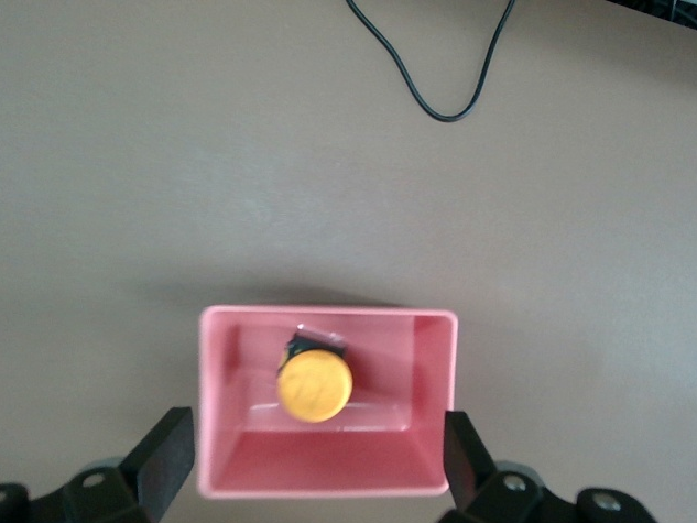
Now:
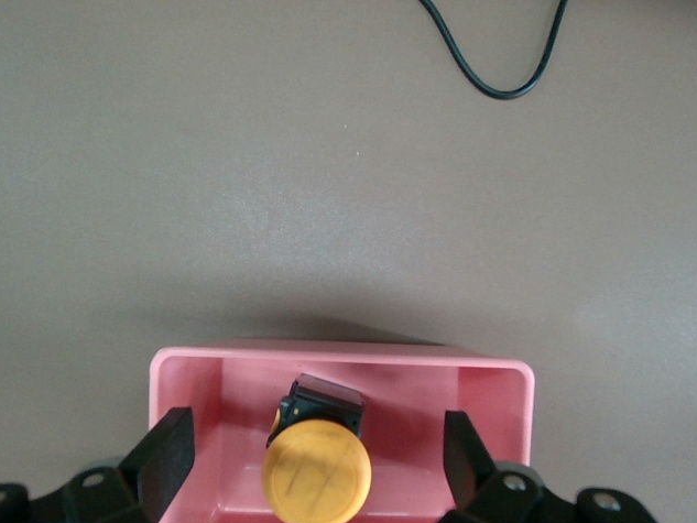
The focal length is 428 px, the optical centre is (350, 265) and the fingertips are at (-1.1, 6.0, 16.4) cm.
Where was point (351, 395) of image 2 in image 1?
[336, 340]
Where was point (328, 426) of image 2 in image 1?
[322, 353]
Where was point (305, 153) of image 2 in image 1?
[298, 163]
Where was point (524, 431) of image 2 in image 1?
[450, 357]
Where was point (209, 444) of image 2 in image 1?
[232, 381]
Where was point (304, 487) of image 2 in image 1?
[307, 392]
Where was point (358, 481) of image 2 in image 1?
[343, 387]
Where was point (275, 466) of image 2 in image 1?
[287, 380]
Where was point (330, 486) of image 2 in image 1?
[325, 391]
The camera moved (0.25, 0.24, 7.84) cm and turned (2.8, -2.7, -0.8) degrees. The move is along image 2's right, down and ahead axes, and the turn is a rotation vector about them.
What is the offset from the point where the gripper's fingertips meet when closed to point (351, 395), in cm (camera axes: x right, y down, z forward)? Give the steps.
Same point in image 1: (336, 340)
Lens distortion: small
With the camera's turn undone = (336, 340) rotated by (-2.8, 2.7, 0.8) degrees = (355, 362)
Parallax in y = 362 - 395 = -33 px
Pixels from centre = 362 - 265 = 97 px
Depth = (focal length × move down - pixels from centre × move ahead) / parallax = (428 × 0.24 - 97 × 7.84) / (-33) = (102.72 - 760.48) / (-33) = -657.76 / (-33) = 19.9 cm
Right of the camera = (x - centre x) × depth / focal length = (351 - 350) × 19.9 / 428 = 0.0 cm
Down from the camera = (y - centre y) × depth / focal length = (395 - 265) × 19.9 / 428 = 6.0 cm
Offset = (right, down, depth) - fingertips = (0.0, 6.0, 19.9) - (-1.1, 6.0, 16.4) = (1.1, 0.0, 3.5) cm
Would the fingertips close on that exact spot? no
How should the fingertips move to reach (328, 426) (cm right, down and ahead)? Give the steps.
Same point in image 1: (322, 353)
Lens distortion: small
With the camera's turn undone = (322, 353) rotated by (-2.8, 2.7, 0.8) degrees = (341, 375)
Parallax in y = 375 - 426 = -51 px
Pixels from centre = 375 - 265 = 110 px
Depth = (focal length × move down - pixels from centre × move ahead) / parallax = (428 × 0.24 - 110 × 7.84) / (-51) = (102.72 - 862.4) / (-51) = -759.68 / (-51) = 14.9 cm
Right of the camera = (x - centre x) × depth / focal length = (328 - 350) × 14.9 / 428 = -0.8 cm
Down from the camera = (y - centre y) × depth / focal length = (426 - 265) × 14.9 / 428 = 5.6 cm
Offset = (right, down, depth) - fingertips = (-0.8, 5.6, 14.9) - (-1.1, 6.0, 16.4) = (0.3, -0.4, -1.5) cm
Would the fingertips close on that exact spot? yes
